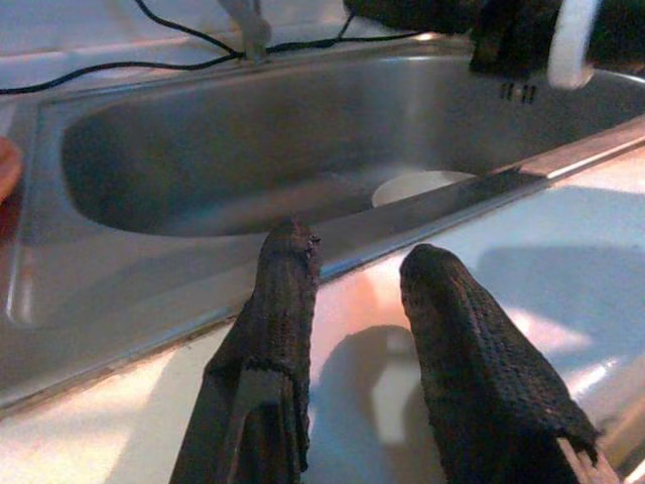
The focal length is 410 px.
Between the point at <260, 55> and the point at <156, 365>, which is further from where the shot was taken?
Answer: the point at <260, 55>
Between the point at <606, 320> and the point at <144, 67>, which is further from where the shot was taken?
Answer: the point at <144, 67>
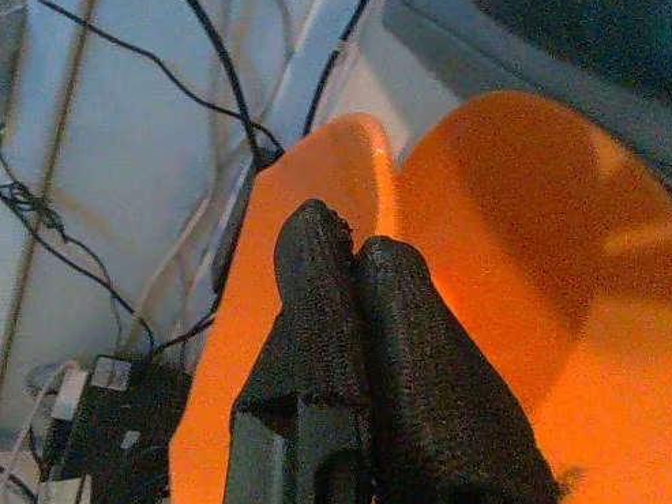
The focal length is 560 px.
Between the point at <669, 301> and the point at <196, 249>, which is further from where the shot was taken?
Answer: the point at <196, 249>
Between the point at <121, 66> and the point at <101, 503>, which is further from where the shot was taken?
Answer: the point at <101, 503>
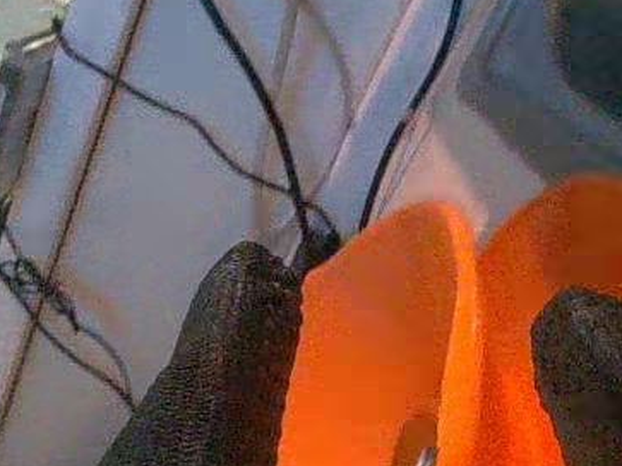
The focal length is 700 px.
Between the point at <585, 266> and the point at <463, 370>, which is further from where the shot was taken?
Answer: the point at <585, 266>
Between the point at <113, 285> and the point at <506, 274>, which is further from where the shot was taken?
Answer: the point at <113, 285>
